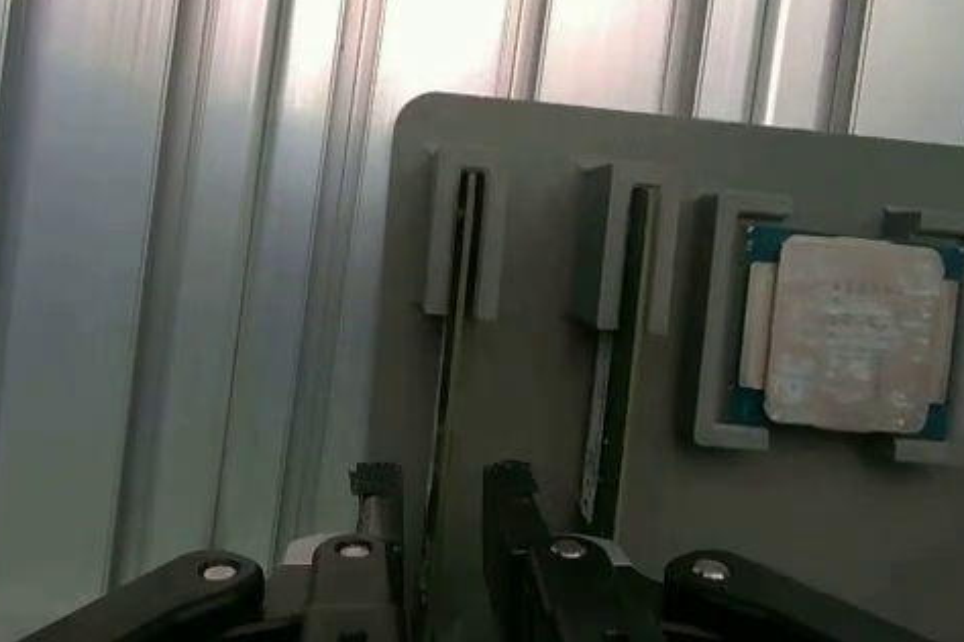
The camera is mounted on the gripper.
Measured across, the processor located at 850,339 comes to 4.9 cm.
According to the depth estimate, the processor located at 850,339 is 17.9 cm from the camera.
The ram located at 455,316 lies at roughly 16.9 cm from the camera.
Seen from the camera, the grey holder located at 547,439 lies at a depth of 18.9 cm.
